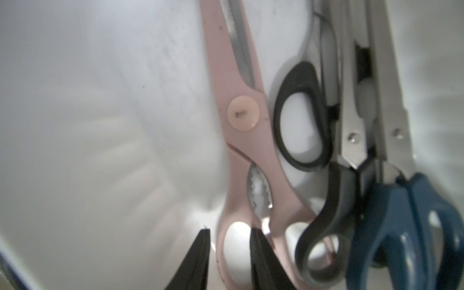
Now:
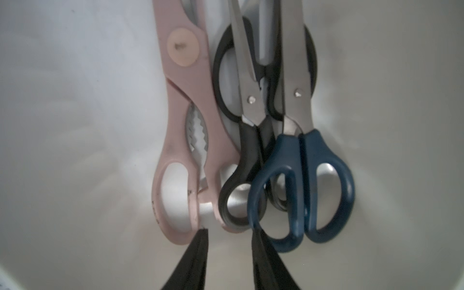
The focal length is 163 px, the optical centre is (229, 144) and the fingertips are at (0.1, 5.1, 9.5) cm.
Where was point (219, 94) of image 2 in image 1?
[282, 144]
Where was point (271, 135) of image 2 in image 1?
[371, 180]
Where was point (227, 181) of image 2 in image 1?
[307, 234]
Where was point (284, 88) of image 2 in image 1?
[382, 129]
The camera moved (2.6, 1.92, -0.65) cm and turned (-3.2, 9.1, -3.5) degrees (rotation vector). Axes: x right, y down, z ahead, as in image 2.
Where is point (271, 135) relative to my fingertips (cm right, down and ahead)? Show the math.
In image 1: (371, 180)
Lens distortion: small
Without the rotation = (371, 180) rotated by (3.2, -9.1, 3.5) degrees = (328, 174)
Disparity in x = 328 - 271 = 57 px
Pixels from centre = 328 - 229 = 99 px
Depth = (focal length · move right - pixels from centre · move ahead) / disparity = (163 · 2.6 - 99 · (-0.65)) / 57 = (423.8 - (-64.35)) / 57 = 488.15 / 57 = 8.6 cm
Right of the camera = (x - centre x) · depth / focal length = (271 - 229) · 8.6 / 163 = 2.2 cm
Down from the camera = (y - centre y) · depth / focal length = (135 - 144) · 8.6 / 163 = -0.5 cm
From the fingertips = (right, down, depth) - fingertips = (2.2, -0.5, 8.6) - (0.1, 5.1, 9.5) = (2.1, -5.6, -0.9) cm
Between the fingers? no
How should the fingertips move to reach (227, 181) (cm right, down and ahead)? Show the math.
In image 1: (307, 234)
Lens distortion: small
Without the rotation = (307, 234) rotated by (3.2, -9.1, 3.5) degrees = (271, 221)
Disparity in x = 271 - 227 = 44 px
Pixels from centre = 271 - 229 = 42 px
Depth = (focal length · move right - pixels from centre · move ahead) / disparity = (163 · 2.6 - 42 · (-0.65)) / 44 = (423.8 - (-27.3)) / 44 = 451.1 / 44 = 10.3 cm
Right of the camera ≈ -0.1 cm
Down from the camera ≈ 2.1 cm
From the fingertips = (right, down, depth) - fingertips = (-0.1, 2.1, 10.3) - (0.1, 5.1, 9.5) = (-0.2, -3.0, 0.8) cm
Between the fingers? no
